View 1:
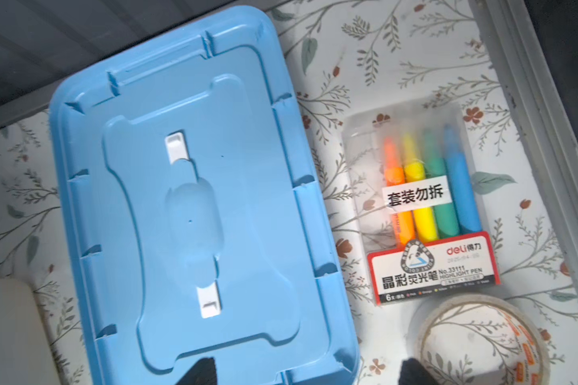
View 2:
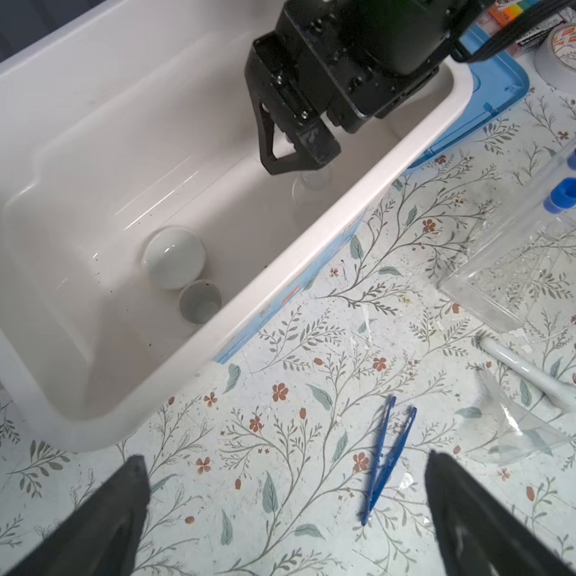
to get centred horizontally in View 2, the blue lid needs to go left.
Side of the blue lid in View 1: left.
